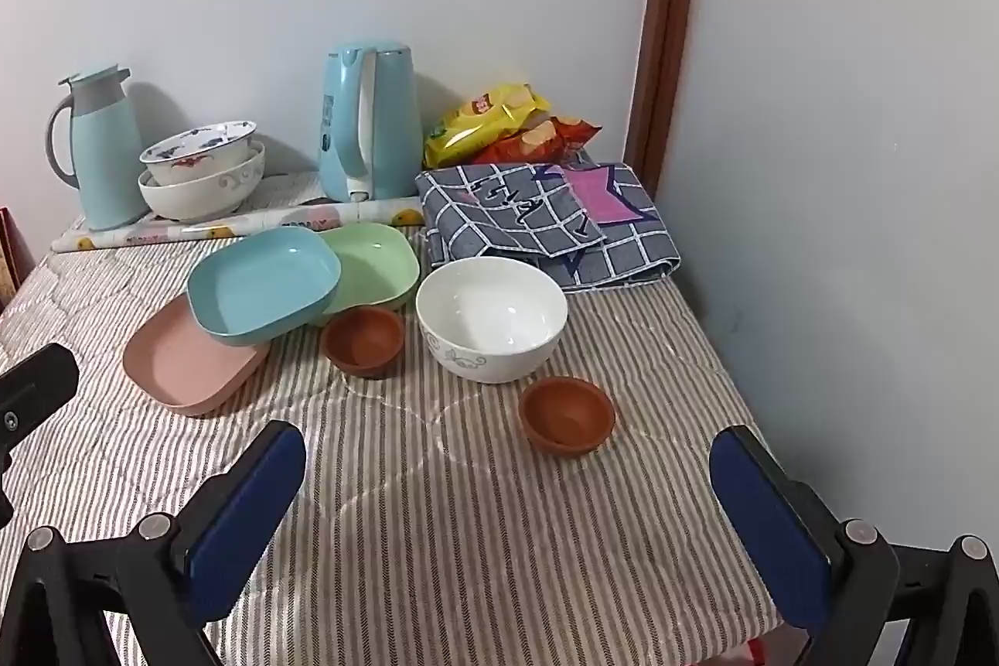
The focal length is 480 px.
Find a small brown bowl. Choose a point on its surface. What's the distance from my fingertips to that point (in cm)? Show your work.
Where the fingertips would meet: pixel (512, 420), depth ≈ 12.9 cm
Small brown bowl: pixel (567, 411), depth ≈ 36.0 cm
Ahead = object depth - fingertip depth = 36.0 - 12.9 = 23.1 cm
Right of the fingertips ≈ 4.5 cm
Down from the fingertips ≈ 5.8 cm
Distance = sqrt(ahead^2 + right^2 + down^2) = sqrt(23.1^2 + 4.5^2 + 5.8^2) = 24.2 cm
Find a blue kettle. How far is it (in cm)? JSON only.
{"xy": [368, 118], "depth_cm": 52.6}
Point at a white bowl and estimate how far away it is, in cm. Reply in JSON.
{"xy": [492, 315], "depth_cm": 42.5}
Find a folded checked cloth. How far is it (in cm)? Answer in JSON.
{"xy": [546, 219], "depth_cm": 53.1}
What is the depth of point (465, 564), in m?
0.269
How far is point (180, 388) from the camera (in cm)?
34.6
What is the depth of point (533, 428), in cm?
33.1
